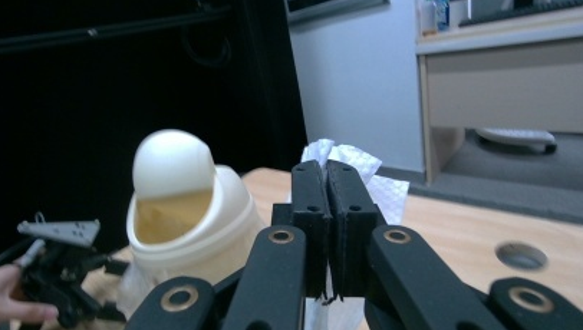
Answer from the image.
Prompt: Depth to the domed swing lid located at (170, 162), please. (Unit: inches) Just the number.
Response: 11.7

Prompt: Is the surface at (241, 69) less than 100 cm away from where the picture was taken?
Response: no

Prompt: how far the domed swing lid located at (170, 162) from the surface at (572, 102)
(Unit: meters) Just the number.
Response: 1.447

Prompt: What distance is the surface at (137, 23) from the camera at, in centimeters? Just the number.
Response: 127.5

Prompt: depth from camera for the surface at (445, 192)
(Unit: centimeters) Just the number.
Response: 154.0

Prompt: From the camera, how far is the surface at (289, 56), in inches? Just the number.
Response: 61.1

